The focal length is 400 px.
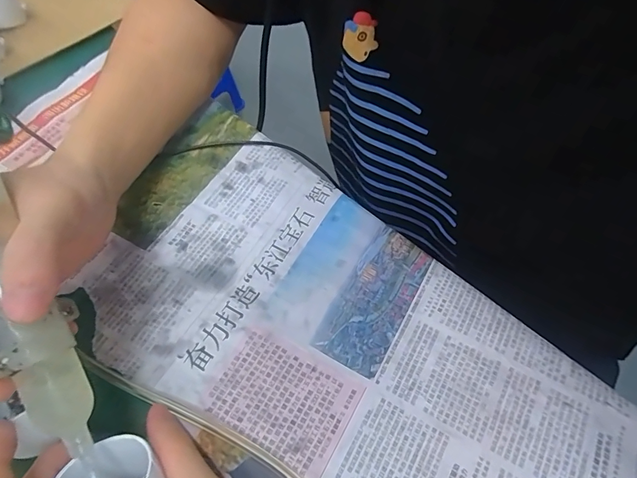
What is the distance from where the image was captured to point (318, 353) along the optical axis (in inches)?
9.86

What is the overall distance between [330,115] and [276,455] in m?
0.266

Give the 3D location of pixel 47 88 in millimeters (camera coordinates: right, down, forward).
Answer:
(-260, -144, 382)

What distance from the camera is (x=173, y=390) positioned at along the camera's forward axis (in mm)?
233

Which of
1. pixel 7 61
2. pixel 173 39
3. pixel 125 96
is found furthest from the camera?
pixel 7 61

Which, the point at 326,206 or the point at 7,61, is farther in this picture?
the point at 7,61

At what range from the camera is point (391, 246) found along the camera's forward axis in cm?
29.2

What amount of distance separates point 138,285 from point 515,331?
25.2cm

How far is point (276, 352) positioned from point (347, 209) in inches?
4.82

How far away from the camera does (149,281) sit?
0.900 feet

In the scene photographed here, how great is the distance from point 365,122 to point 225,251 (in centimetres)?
13.9

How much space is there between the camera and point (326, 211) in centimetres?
30.9

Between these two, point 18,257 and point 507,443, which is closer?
point 18,257

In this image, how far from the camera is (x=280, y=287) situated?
0.903 ft

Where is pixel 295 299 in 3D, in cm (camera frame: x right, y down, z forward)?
(-1.6, 4.1, 27.0)

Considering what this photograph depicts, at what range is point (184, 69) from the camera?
32.5 cm

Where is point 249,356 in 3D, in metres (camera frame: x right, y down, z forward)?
(-0.044, 0.075, 0.249)

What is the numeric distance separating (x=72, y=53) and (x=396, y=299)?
402 millimetres

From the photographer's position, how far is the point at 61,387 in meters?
0.174

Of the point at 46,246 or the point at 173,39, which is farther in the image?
the point at 173,39

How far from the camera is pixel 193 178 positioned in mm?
325

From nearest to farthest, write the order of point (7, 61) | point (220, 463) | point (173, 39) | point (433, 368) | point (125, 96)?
point (220, 463) → point (433, 368) → point (125, 96) → point (173, 39) → point (7, 61)
